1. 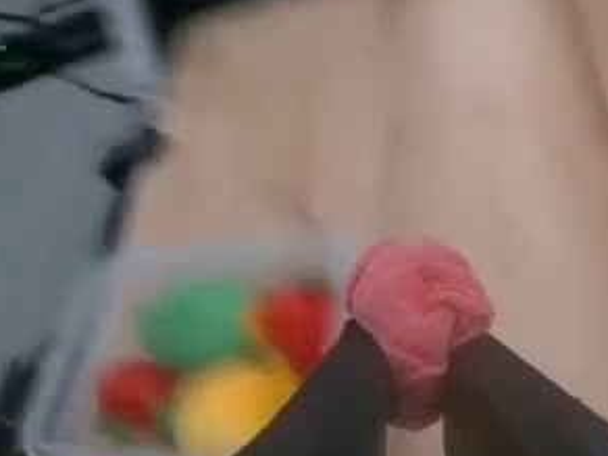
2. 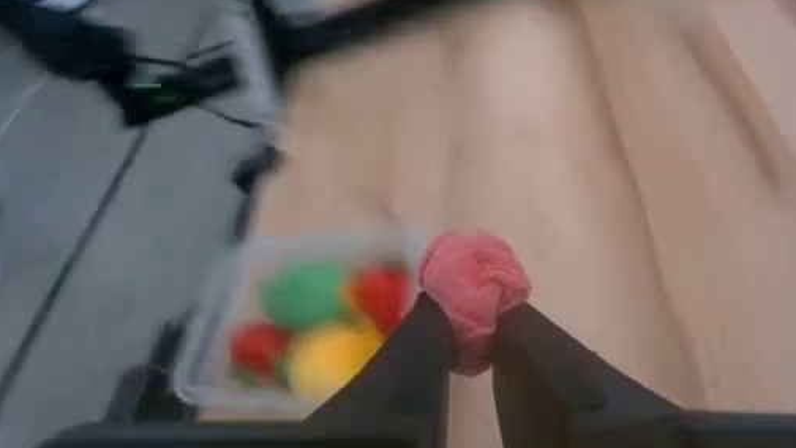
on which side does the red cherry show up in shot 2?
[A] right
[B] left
B
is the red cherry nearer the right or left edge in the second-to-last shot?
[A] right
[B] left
B
